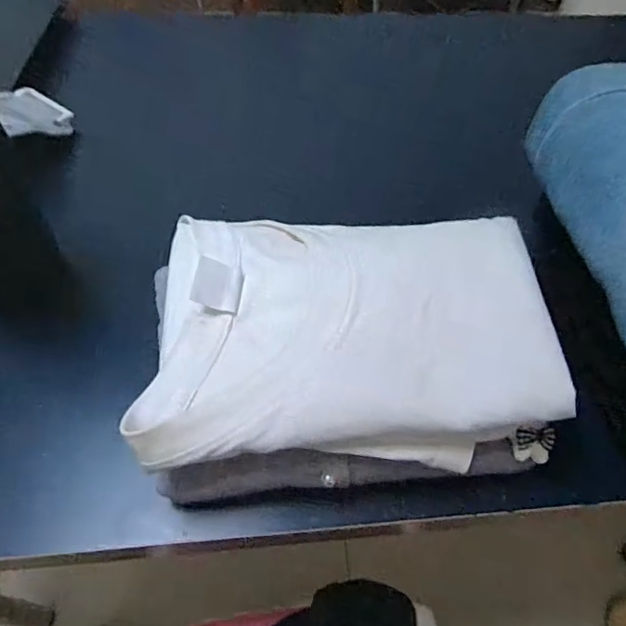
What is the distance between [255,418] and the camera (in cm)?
30.1

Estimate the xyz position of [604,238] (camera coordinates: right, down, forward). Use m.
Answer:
(0.181, -0.046, 0.330)

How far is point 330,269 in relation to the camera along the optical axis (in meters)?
0.356

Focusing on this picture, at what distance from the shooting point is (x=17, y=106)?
1.661 ft

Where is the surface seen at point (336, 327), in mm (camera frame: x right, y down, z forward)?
(15, 9, 329)

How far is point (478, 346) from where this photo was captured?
31.8 centimetres

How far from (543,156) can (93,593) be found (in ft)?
3.373

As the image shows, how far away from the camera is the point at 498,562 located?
0.939m

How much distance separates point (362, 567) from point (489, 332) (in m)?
0.786

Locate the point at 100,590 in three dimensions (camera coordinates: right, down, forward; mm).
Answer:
(-384, 505, 992)

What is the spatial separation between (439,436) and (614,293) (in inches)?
5.37

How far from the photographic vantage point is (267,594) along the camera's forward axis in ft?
3.300

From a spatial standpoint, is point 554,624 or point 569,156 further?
point 554,624

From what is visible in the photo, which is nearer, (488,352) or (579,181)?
(488,352)

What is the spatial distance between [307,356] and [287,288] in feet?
0.182

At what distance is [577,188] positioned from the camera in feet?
1.174

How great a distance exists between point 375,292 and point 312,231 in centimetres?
7.9

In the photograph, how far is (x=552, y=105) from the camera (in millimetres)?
389

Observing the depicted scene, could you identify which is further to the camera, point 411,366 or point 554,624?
point 554,624

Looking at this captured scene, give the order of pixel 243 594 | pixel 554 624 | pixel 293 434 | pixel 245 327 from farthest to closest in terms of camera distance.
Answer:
pixel 243 594 → pixel 554 624 → pixel 245 327 → pixel 293 434

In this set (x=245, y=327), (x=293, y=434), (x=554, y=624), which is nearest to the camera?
(x=293, y=434)

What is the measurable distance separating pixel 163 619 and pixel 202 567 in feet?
0.360

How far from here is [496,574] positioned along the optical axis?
93.5cm
